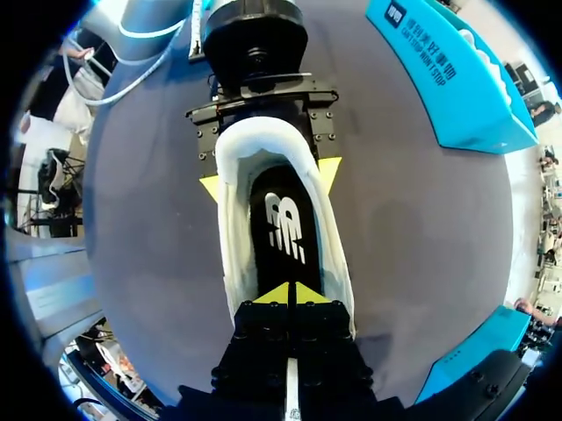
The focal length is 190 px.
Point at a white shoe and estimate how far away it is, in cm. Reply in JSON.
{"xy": [277, 230], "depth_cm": 15.2}
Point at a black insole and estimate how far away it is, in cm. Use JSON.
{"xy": [282, 210], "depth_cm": 15.0}
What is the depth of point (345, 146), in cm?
19.2
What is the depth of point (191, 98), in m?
0.186
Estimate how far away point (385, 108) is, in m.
0.195
